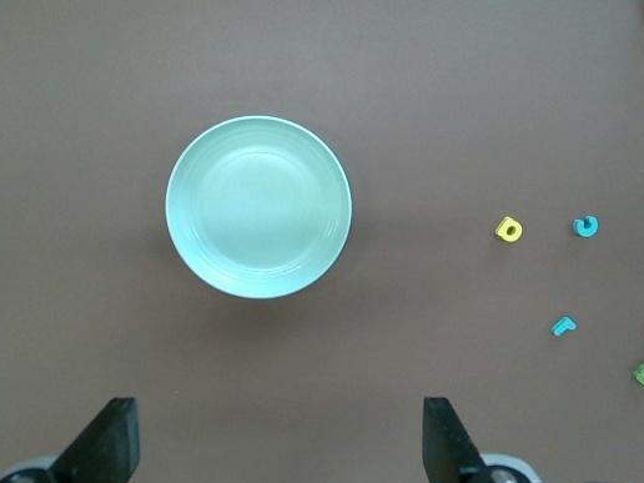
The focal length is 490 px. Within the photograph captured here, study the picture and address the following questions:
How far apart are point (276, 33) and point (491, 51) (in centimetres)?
23.3

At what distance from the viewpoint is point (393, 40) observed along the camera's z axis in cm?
51.1

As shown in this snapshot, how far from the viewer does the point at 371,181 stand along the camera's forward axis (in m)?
0.54

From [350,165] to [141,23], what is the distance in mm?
266

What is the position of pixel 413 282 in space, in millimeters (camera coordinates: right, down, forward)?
(107, 48, 568)

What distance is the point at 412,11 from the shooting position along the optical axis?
506mm

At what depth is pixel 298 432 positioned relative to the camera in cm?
59.9

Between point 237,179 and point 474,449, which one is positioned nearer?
point 474,449

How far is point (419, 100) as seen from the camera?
0.53 metres

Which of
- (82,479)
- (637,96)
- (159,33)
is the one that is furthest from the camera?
(637,96)

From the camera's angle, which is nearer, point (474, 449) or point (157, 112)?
point (474, 449)

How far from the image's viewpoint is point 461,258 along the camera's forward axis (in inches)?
22.26

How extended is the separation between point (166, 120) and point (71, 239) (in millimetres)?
171

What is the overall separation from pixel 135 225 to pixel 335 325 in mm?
255

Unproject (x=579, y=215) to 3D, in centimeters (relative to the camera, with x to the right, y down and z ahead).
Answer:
(29.9, -3.1, 56.4)

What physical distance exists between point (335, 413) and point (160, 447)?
0.713ft

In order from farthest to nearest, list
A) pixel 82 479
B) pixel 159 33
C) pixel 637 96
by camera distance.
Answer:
pixel 637 96 > pixel 159 33 > pixel 82 479

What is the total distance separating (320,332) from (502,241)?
237 millimetres

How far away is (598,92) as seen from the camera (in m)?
0.54

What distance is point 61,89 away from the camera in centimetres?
50.0

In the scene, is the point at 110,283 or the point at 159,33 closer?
the point at 159,33

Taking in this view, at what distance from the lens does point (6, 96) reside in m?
0.50

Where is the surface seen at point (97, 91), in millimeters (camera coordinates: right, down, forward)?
(-239, -160, 502)
